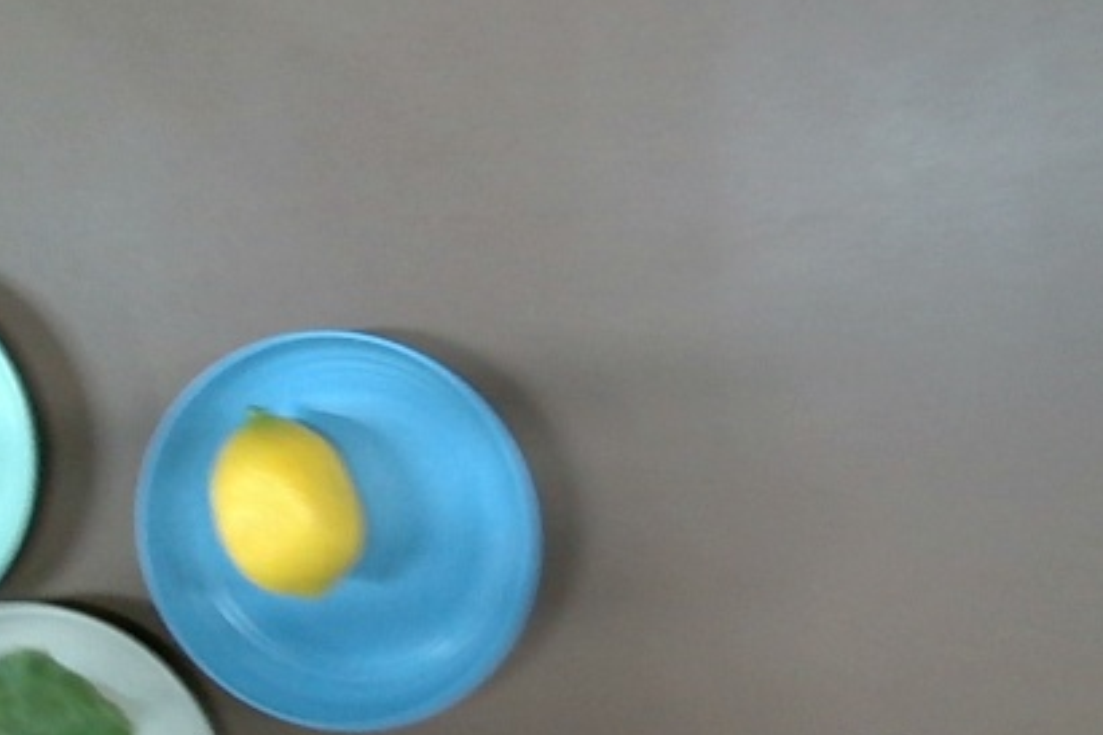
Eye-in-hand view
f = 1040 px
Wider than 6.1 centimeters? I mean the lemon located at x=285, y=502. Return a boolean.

True

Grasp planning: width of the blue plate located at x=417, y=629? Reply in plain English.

Probably around 20.0 centimeters.

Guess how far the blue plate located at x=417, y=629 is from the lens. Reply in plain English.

51.9 centimeters from the camera.

